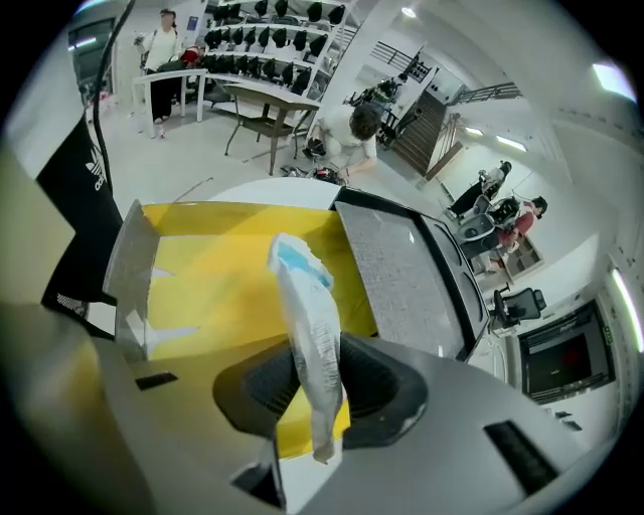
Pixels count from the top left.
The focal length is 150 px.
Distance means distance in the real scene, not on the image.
line length pixel 216,166 to pixel 291,159 - 0.8 m.
distant one of pixel 433,204, pixel 216,166 - Pixel 433,204.
depth of pixel 408,192 - 2.2 m.
pixel 206,166 camera distance - 1.0 m.
range to pixel 247,160 - 1.2 m.
pixel 291,159 range from camera - 1.5 m.
